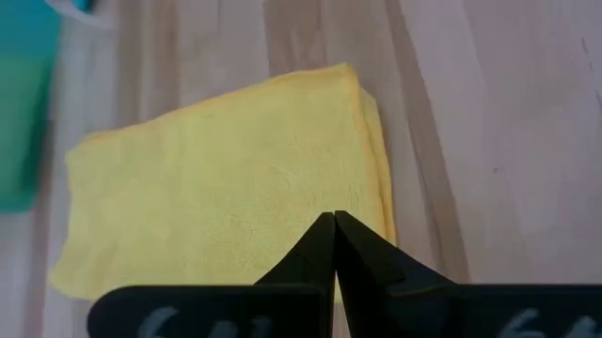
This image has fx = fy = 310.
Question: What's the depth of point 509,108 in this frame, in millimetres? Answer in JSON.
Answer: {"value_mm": 164}

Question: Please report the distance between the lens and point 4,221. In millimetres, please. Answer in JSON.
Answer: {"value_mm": 338}

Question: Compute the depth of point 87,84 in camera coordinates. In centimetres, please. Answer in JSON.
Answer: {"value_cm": 31.8}

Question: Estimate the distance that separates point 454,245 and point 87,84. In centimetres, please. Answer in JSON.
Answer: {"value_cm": 37.1}

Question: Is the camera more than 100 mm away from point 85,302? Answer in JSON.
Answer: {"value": true}

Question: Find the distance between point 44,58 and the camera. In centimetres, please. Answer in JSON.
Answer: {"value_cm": 33.5}

